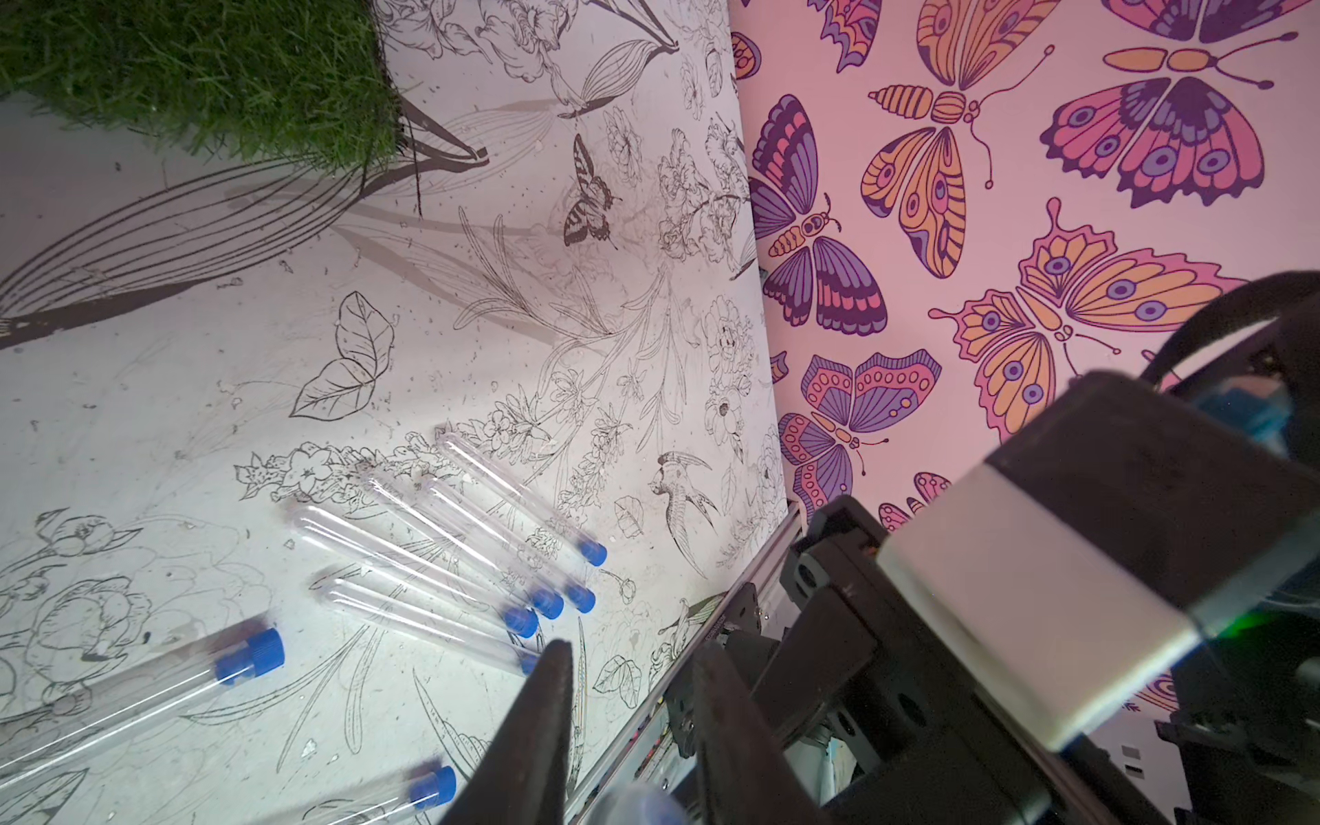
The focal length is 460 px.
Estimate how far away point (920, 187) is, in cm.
56.5
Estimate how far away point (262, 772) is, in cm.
20.1
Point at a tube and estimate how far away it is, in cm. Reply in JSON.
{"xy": [318, 525], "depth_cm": 21.7}
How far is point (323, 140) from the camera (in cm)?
20.9
